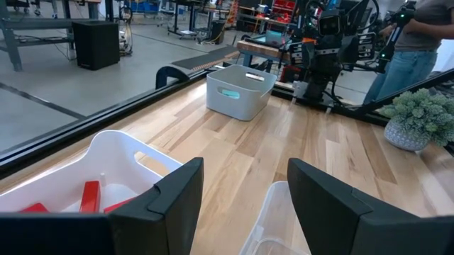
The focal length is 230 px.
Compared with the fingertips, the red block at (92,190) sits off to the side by 168 millimetres to the left.
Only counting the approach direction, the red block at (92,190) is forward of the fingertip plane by 126 millimetres.
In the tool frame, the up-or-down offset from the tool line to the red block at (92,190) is 101 millimetres down.
